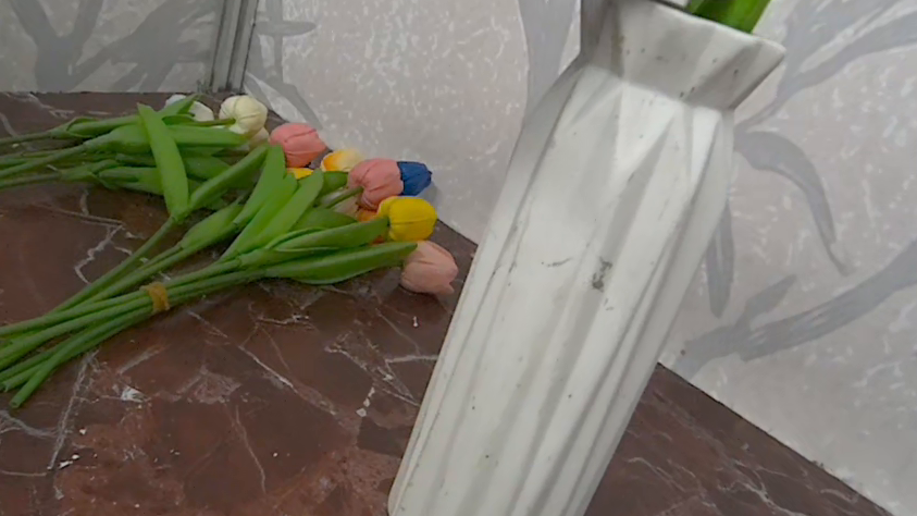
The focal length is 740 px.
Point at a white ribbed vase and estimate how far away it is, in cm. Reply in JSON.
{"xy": [620, 172], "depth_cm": 23.9}
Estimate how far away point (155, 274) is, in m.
0.45
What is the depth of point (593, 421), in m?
0.27
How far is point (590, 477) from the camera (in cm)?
29.2
